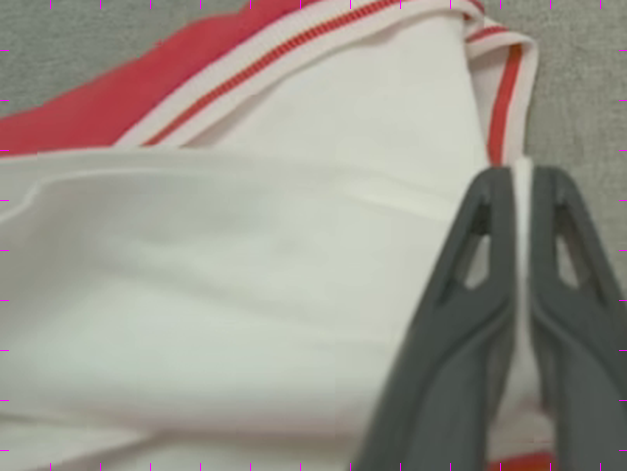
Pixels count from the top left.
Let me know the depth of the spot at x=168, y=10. From the lens, the spot at x=168, y=10 is about 0.238 metres away.
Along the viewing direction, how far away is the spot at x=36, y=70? From where the picture was taken, the spot at x=36, y=70 is about 0.236 metres away.
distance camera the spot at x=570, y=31 Measured from the camera, the spot at x=570, y=31 is 0.175 metres away.
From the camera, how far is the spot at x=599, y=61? The spot at x=599, y=61 lies at roughly 0.164 metres from the camera.
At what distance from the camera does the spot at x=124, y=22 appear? The spot at x=124, y=22 is at a depth of 0.242 metres.
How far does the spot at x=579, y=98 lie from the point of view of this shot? In camera coordinates, the spot at x=579, y=98 has a depth of 0.159 metres.
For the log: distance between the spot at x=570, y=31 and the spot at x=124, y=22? Straight-line distance, the spot at x=570, y=31 to the spot at x=124, y=22: 0.134 metres.
